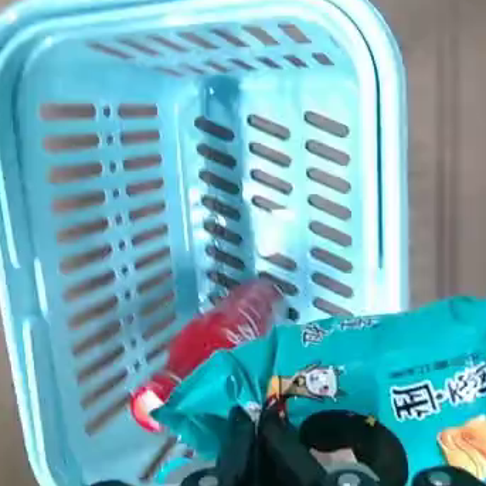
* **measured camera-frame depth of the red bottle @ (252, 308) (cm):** 41.1
